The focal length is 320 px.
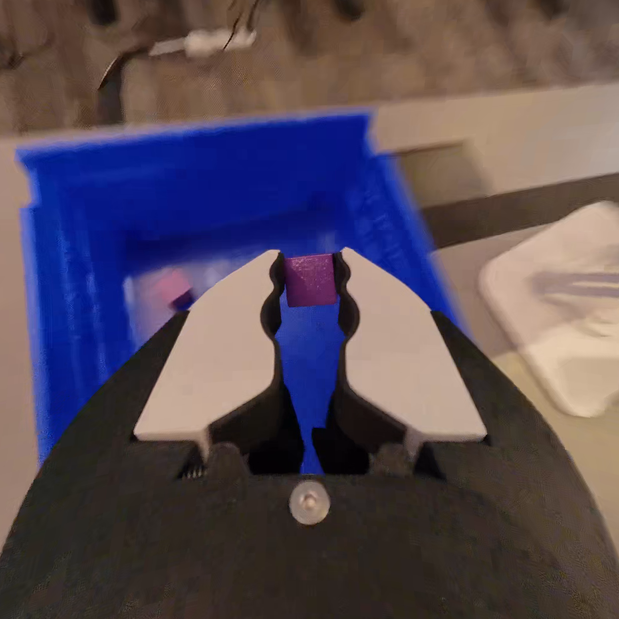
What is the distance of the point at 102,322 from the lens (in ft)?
0.68

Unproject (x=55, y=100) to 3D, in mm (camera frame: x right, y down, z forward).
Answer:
(-849, -706, 1011)

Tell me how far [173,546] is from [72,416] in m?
0.15

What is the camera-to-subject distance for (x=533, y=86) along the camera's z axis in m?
1.51

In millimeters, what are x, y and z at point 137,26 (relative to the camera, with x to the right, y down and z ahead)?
(-658, -1091, 1133)

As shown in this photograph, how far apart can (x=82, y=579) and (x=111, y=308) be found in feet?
0.70

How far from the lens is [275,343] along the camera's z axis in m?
0.08

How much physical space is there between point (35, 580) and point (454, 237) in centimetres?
35.8

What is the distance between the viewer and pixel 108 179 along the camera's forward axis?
0.644ft

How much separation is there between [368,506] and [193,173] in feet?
0.73

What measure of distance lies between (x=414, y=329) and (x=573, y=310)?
34.0 centimetres

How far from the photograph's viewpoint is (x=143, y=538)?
0.05m

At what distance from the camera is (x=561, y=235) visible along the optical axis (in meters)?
0.35

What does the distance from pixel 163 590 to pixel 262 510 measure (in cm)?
1.4

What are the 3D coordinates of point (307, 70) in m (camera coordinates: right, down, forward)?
(-0.010, -1.010, 1.253)

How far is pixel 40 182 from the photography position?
0.17 meters

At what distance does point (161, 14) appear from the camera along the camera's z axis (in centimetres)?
116.7

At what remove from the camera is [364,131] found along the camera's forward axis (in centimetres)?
22.0
